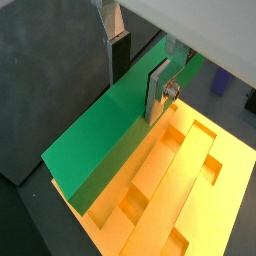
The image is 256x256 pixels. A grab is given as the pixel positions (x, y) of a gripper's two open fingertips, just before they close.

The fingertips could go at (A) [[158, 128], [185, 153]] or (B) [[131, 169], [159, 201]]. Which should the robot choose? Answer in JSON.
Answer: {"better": "B", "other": "misses"}

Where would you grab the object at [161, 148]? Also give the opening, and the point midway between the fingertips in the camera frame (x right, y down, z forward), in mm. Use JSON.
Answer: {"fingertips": [[139, 157], [169, 184]], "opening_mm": 56, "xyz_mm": [46, 49, 247]}

